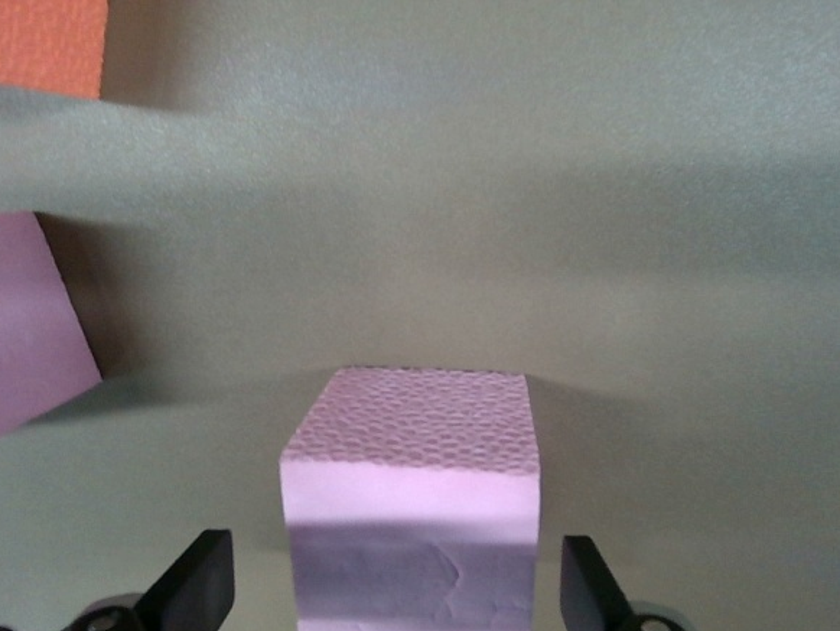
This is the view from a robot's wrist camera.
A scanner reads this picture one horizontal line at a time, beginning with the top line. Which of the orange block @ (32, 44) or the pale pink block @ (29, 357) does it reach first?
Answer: the orange block
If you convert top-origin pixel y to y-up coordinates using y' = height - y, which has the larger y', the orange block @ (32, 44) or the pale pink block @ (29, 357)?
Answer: the orange block
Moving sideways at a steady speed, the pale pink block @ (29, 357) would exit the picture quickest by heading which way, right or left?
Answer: left
